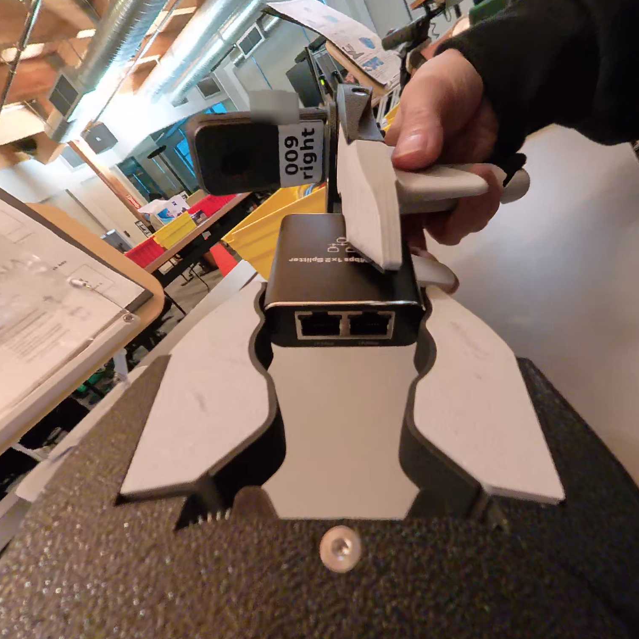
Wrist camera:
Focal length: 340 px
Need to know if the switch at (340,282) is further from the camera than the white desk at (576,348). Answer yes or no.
no
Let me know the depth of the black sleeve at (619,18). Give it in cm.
17 centimetres
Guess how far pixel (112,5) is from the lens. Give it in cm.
369 centimetres
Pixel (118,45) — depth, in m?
3.99 metres
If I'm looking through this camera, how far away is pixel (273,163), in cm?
22 centimetres
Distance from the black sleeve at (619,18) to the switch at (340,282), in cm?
22 centimetres
